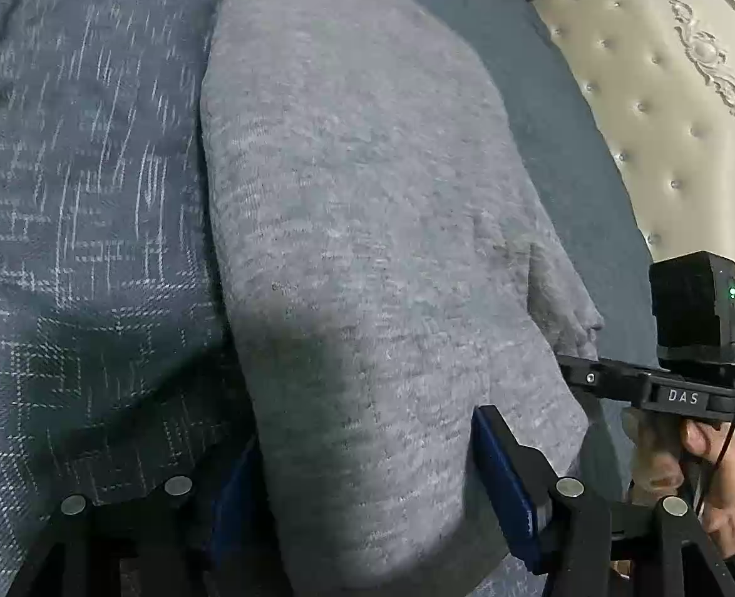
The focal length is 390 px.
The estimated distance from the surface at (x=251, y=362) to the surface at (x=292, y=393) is 15 mm.
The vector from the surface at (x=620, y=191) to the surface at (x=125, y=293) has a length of 874 mm.
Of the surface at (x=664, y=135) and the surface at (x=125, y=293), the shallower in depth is the surface at (x=125, y=293).
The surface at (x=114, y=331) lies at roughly 100 mm from the camera.
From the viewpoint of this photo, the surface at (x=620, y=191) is 679 mm away.
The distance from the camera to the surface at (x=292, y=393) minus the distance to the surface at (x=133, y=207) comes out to -21 mm.
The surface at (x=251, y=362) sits 98 mm from the camera.
